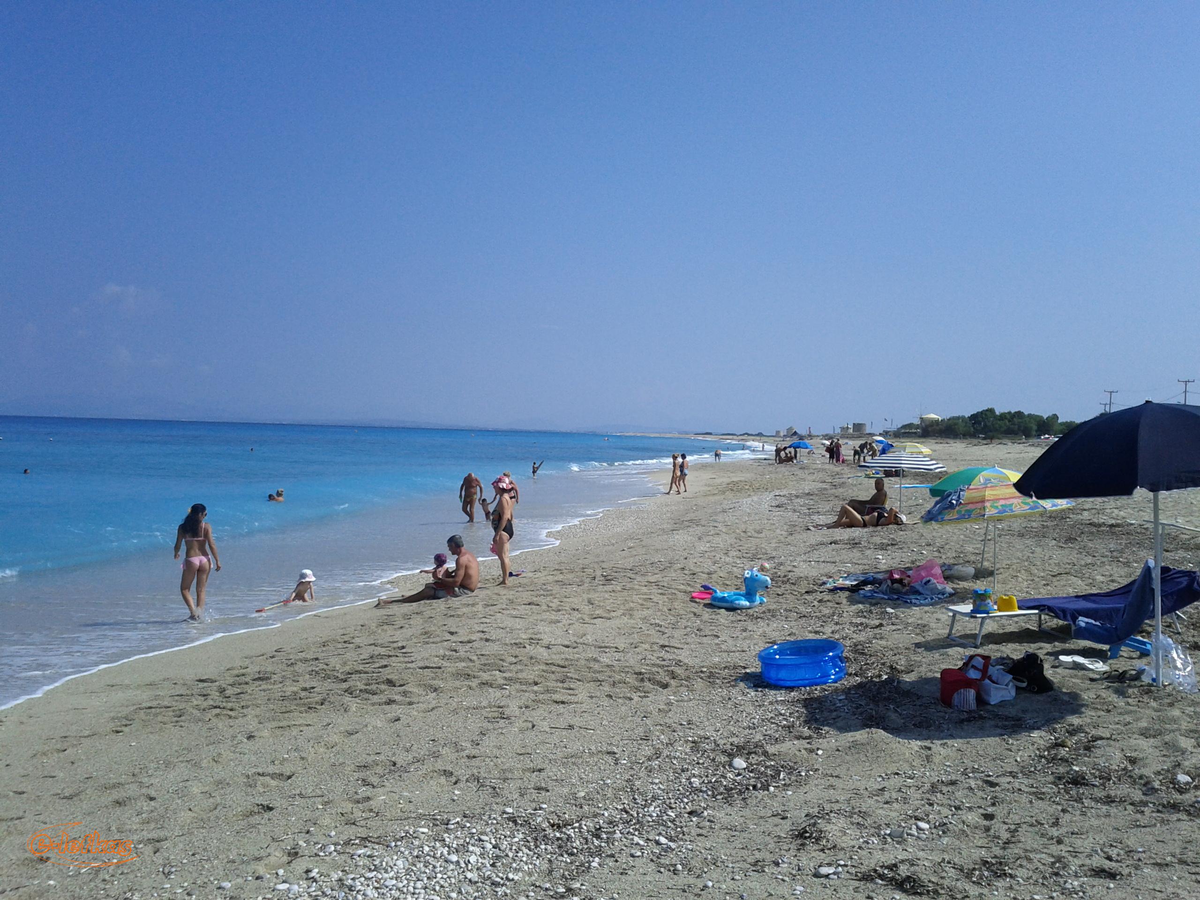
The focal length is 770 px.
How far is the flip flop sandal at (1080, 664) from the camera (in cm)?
573.4
